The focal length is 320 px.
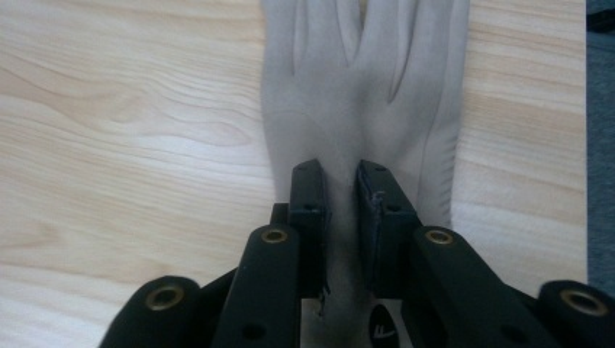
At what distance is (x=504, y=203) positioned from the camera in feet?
0.394

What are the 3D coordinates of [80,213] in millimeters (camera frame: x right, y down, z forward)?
(-91, 16, 126)

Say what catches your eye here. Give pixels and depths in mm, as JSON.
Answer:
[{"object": "soft beige cloth glove", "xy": [363, 87], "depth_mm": 121}]

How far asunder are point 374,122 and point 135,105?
107mm

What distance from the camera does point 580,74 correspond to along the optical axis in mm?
139

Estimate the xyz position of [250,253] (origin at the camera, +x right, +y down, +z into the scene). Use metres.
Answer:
(-0.012, 0.017, 0.068)

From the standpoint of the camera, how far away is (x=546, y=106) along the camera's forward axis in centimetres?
13.4

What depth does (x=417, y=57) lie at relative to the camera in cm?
12.1

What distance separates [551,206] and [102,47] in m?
0.214

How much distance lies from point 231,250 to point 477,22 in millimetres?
153

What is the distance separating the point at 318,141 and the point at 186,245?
0.209 ft

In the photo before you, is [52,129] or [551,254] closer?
[551,254]

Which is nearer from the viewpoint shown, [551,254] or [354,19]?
[551,254]

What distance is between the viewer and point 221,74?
0.479ft

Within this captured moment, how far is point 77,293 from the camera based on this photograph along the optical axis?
0.380 ft

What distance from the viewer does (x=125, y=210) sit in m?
0.126

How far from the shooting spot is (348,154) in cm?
10.8

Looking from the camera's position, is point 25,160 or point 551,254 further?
point 25,160
